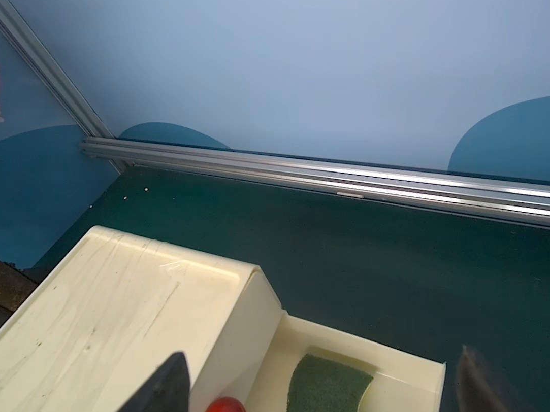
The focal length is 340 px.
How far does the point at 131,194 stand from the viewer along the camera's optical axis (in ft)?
2.718

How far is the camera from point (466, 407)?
90 mm

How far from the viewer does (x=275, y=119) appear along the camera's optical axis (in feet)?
1.841

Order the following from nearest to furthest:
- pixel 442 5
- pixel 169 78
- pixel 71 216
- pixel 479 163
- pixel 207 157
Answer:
pixel 442 5
pixel 479 163
pixel 169 78
pixel 207 157
pixel 71 216

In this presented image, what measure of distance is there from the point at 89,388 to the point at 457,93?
43.8 centimetres

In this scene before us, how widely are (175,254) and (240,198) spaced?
381mm

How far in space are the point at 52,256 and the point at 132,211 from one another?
6.94 inches

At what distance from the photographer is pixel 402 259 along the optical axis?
48.7cm

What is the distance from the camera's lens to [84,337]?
0.295 metres

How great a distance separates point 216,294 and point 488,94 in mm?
352

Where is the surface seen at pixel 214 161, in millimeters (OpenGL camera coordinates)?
(-112, 84, -671)

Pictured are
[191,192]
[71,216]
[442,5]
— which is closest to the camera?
[442,5]

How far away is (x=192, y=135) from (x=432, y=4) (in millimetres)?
506

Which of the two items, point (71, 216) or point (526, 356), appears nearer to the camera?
point (526, 356)

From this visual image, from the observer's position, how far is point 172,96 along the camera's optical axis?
0.644m

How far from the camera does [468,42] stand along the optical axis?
0.333 metres

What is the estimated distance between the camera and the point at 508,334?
379 mm

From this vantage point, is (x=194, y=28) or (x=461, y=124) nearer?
(x=461, y=124)

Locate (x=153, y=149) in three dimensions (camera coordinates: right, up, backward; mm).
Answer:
(-254, 116, -757)

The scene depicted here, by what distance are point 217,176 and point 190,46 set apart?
287 millimetres

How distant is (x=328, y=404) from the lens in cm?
31.6

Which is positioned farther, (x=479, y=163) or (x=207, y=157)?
(x=207, y=157)

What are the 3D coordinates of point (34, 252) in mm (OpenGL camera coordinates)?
(-496, -88, -786)
